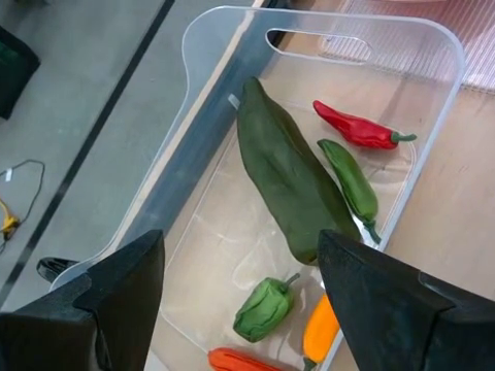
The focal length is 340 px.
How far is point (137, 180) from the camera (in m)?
1.471
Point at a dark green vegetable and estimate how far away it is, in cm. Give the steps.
Position in the image: (286, 171)
Edge pixels: (256, 186), (313, 155)
Apparent size = sqrt((313 - 256)^2 + (186 - 155)^2) = 65 px
Actual size: about 3.7 cm
Distance from the camera = focal length * actual size / apparent size = 340 * 3.7 / 65 = 19.4 cm
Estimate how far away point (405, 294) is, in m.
0.065
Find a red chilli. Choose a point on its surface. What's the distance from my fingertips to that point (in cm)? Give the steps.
Where the fingertips would meet: pixel (241, 247), depth: about 11.0 cm
Red chilli: pixel (364, 133), depth: about 19.6 cm
Forward = object depth - fingertip depth = 19.6 - 11.0 = 8.6 cm
Right of the fingertips: about 8.1 cm
Down from the fingertips: about -5.2 cm
Distance = sqrt(forward^2 + right^2 + down^2) = sqrt(8.6^2 + 8.1^2 + (-5.2)^2) = 12.9 cm
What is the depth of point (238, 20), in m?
0.182
